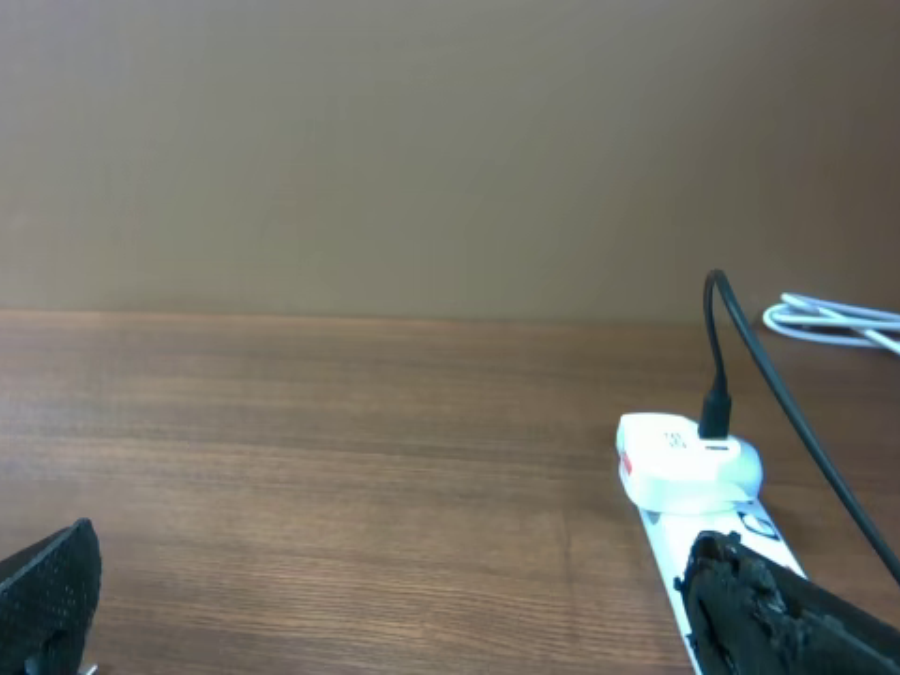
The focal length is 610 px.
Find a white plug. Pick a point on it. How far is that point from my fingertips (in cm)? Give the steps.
Where the fingertips would meet: at (392, 559), depth ≈ 9.5 cm
White plug: at (689, 475), depth ≈ 32.7 cm
Ahead = object depth - fingertip depth = 32.7 - 9.5 = 23.2 cm
Right of the fingertips ≈ 16.0 cm
Down from the fingertips ≈ 4.1 cm
Total distance = √(ahead² + right² + down²) = √(23.2² + 16.0² + 4.1²) = 28.5 cm
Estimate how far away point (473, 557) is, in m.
0.341
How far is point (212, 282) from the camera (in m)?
0.653
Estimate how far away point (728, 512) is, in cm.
33.0
